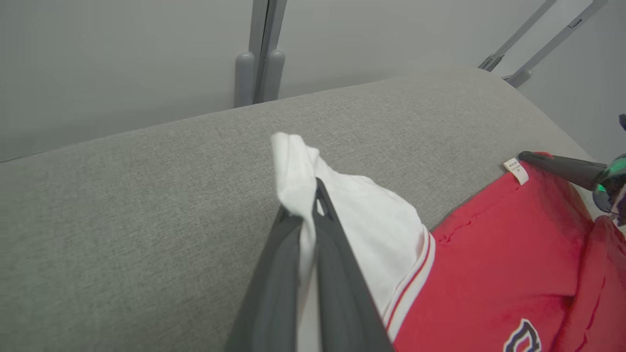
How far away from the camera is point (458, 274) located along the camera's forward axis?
0.19 metres

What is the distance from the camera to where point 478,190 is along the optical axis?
249 mm

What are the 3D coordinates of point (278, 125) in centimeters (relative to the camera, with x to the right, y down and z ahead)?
(-3.4, -4.4, 24.1)

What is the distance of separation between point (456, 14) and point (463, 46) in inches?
8.28

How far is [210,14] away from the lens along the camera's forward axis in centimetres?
38.6

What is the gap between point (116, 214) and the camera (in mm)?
159

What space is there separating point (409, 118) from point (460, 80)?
0.20 meters

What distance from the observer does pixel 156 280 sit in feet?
0.46

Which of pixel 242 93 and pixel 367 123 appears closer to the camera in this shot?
pixel 367 123

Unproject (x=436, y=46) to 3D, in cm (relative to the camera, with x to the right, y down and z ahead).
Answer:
(40.5, -40.0, 76.4)

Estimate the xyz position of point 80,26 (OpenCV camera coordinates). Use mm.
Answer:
(-319, -198, 311)

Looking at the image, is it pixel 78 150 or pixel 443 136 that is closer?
pixel 78 150

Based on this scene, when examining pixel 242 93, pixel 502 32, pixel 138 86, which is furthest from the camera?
pixel 502 32

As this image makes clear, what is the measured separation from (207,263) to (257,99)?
510 mm

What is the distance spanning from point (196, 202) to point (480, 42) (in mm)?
1120

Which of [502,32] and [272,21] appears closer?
[272,21]

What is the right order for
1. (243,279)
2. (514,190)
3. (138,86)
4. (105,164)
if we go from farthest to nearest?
(138,86) > (514,190) > (105,164) > (243,279)

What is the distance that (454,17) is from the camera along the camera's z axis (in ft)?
2.25

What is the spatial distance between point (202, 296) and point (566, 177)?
0.39 m

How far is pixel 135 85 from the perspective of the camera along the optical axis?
41.9 cm

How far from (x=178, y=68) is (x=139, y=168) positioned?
33.0cm

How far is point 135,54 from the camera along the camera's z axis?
0.38 metres

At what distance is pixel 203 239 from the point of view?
0.528 feet
